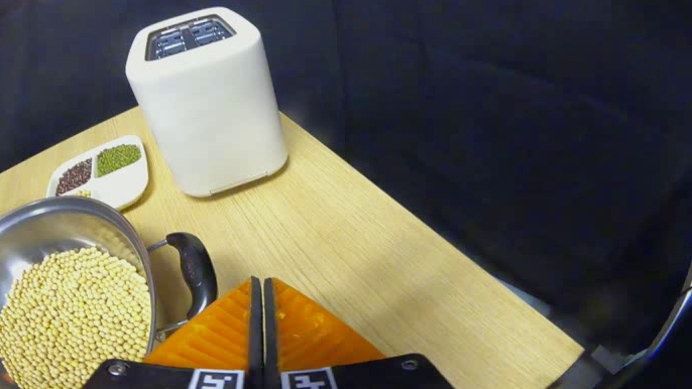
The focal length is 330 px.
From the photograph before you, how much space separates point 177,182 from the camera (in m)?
0.287

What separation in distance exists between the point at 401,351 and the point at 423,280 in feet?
0.213

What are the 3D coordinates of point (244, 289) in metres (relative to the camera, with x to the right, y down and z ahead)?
(-0.041, 0.048, 0.131)

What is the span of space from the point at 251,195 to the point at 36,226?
232mm

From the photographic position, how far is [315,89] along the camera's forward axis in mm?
799

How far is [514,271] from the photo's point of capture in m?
0.835

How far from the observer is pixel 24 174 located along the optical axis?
0.345m

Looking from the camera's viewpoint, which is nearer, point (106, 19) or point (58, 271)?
point (58, 271)

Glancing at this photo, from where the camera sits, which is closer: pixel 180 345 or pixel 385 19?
pixel 180 345

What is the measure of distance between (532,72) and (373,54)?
370 millimetres

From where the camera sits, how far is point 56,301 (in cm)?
19.1

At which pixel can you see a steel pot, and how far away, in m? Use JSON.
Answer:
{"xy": [15, 256], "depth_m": 0.198}

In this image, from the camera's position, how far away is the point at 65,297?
0.645 ft

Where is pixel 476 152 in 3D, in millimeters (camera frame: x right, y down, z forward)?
(305, -94, 701)

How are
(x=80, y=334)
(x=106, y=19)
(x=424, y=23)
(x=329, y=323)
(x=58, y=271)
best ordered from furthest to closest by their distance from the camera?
1. (x=424, y=23)
2. (x=106, y=19)
3. (x=58, y=271)
4. (x=80, y=334)
5. (x=329, y=323)

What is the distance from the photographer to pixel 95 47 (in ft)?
1.341

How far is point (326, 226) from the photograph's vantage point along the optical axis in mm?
286

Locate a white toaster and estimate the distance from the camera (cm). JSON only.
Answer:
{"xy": [208, 98], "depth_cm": 22.9}

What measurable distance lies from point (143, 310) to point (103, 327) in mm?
42
